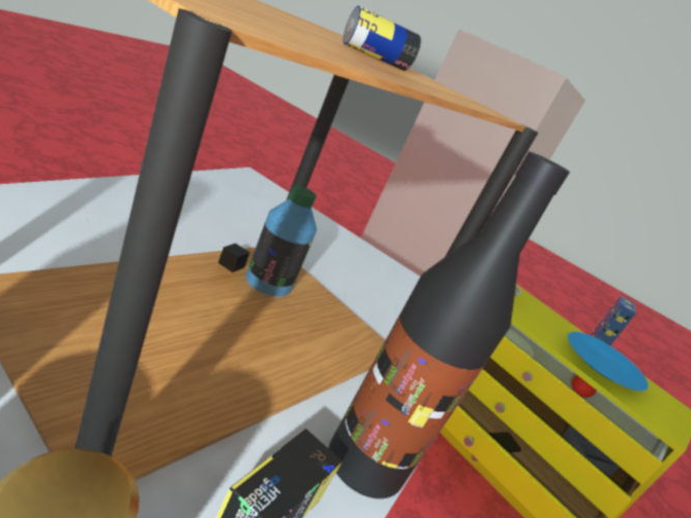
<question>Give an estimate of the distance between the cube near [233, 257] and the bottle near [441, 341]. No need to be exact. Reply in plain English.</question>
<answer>Looks like 341 mm.</answer>
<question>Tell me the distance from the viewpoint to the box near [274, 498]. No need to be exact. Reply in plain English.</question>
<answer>321 mm from the camera.</answer>
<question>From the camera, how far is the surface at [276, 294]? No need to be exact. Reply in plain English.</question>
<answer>The camera is 610 mm from the surface at [276, 294].</answer>
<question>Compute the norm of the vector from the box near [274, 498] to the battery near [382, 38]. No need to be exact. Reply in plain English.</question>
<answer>It comes to 366 mm.</answer>
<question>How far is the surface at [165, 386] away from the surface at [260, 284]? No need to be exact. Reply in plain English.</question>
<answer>202 mm</answer>
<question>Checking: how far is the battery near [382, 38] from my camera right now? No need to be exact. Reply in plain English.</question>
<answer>Roughly 418 mm from the viewpoint.</answer>
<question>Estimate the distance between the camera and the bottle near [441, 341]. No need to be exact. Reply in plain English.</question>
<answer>About 346 mm from the camera.</answer>
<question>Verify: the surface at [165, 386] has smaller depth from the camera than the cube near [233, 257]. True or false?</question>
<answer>true</answer>
